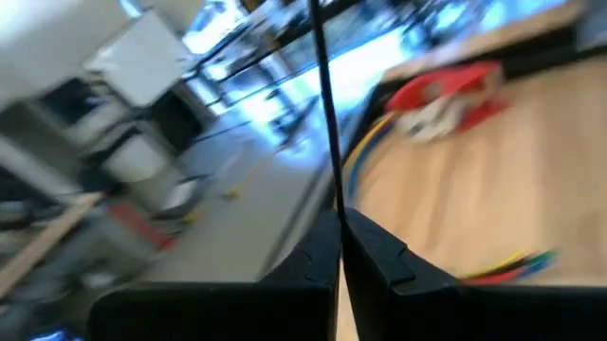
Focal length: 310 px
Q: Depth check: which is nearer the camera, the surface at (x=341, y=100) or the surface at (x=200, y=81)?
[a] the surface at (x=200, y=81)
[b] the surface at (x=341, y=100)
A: [b] the surface at (x=341, y=100)
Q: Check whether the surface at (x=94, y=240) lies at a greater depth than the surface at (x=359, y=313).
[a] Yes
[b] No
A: [a] Yes
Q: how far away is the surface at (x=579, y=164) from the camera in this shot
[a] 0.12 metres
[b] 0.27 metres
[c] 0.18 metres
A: [b] 0.27 metres
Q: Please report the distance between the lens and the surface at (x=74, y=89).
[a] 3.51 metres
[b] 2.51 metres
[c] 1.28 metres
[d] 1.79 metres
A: [b] 2.51 metres
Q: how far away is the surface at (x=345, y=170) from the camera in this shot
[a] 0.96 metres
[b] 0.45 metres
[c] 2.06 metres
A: [b] 0.45 metres
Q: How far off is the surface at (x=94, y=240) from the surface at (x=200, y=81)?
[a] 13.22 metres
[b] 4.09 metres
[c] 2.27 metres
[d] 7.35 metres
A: [c] 2.27 metres
